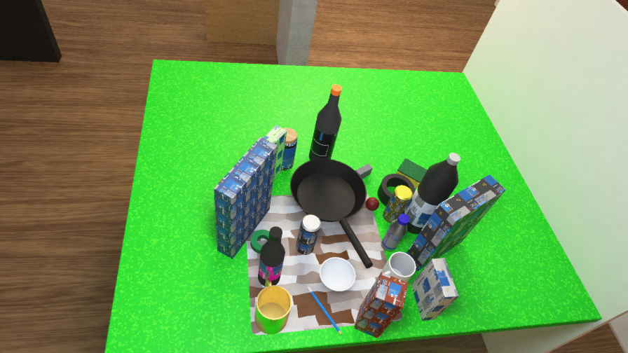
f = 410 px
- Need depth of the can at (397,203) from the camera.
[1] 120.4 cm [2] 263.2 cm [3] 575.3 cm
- 1
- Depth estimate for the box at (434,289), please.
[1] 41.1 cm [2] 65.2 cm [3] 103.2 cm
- 3
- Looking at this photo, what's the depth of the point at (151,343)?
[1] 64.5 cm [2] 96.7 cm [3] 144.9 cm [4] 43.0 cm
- 2
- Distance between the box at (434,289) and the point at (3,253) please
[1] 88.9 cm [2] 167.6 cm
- 2
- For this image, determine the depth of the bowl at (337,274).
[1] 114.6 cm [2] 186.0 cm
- 1
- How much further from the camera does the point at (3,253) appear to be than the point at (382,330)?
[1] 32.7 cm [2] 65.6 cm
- 2
